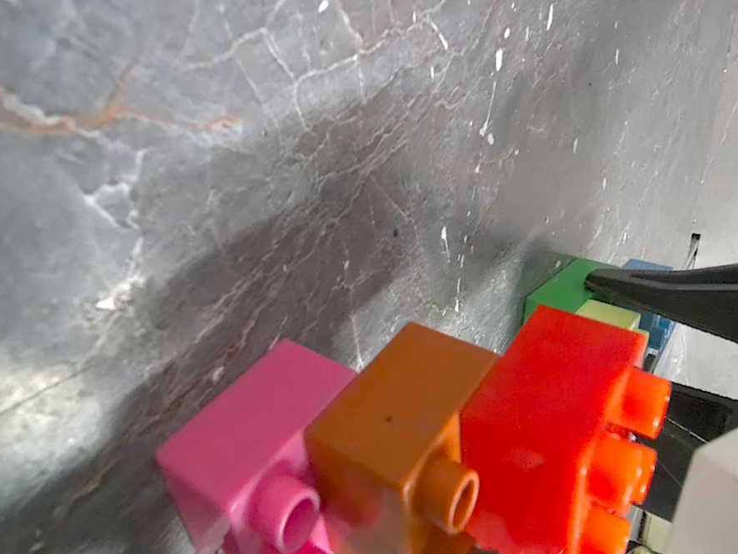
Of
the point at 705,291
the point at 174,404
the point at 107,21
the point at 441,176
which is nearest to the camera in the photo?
the point at 107,21

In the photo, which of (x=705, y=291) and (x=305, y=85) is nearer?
(x=305, y=85)

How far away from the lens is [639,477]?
94 millimetres

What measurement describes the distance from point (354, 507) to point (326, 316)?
0.041 meters

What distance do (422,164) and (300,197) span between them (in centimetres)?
4.2

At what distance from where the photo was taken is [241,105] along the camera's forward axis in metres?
0.087

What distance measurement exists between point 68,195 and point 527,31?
0.455 feet

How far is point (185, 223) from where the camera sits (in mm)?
83

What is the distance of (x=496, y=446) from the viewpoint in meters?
0.085

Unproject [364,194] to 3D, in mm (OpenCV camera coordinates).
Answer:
(-1, -16, 118)

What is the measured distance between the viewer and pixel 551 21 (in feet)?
0.581

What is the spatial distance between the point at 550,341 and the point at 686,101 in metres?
0.378

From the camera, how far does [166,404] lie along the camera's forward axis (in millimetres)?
88

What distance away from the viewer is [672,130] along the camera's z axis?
1.249 ft

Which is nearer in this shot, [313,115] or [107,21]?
[107,21]

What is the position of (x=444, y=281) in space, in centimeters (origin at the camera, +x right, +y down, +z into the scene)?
(2.1, 0.1, 15.6)

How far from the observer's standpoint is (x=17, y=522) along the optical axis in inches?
2.85

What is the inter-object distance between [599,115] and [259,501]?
0.709 feet

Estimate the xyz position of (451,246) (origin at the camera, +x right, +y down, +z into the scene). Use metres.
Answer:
(0.022, -0.008, 0.155)

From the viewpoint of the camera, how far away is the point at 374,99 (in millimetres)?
113

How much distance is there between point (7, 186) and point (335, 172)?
0.059 metres

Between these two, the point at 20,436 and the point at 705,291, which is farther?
the point at 705,291

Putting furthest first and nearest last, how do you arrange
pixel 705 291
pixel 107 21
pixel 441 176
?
pixel 705 291 → pixel 441 176 → pixel 107 21
